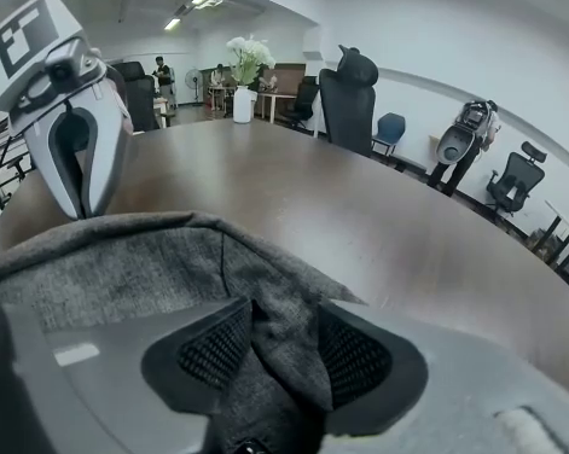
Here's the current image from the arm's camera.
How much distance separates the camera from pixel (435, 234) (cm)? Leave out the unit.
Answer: 22.3
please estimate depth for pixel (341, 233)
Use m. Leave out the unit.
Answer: 0.207
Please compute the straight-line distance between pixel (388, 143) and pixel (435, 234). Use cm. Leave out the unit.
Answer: 255.8
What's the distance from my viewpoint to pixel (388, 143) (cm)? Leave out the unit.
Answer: 215.4
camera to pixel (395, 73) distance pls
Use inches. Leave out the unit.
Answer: 74.4
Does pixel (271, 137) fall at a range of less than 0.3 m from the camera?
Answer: No.
